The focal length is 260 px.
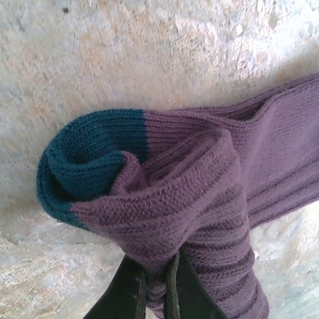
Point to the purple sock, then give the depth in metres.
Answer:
(204, 173), 0.077 metres

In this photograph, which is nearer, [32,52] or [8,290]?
[32,52]

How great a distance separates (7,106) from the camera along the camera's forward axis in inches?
2.82

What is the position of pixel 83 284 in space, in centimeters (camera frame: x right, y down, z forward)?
(-3.4, 5.6, 11.5)

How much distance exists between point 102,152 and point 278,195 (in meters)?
0.099

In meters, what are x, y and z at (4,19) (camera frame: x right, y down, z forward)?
(-0.039, -0.035, 0.063)

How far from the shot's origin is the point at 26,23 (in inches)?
2.59

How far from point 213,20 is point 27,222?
0.314 ft

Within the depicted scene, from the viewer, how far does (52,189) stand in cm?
8.0

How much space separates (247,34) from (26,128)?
85 millimetres

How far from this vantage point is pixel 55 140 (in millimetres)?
79

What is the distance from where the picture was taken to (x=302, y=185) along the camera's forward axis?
0.468ft

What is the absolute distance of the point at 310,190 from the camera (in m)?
0.145

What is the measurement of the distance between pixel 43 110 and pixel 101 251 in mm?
66

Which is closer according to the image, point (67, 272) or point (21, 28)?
point (21, 28)

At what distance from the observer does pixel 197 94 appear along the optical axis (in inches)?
3.95

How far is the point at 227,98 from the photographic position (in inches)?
4.25

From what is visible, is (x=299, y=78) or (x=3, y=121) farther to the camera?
(x=299, y=78)
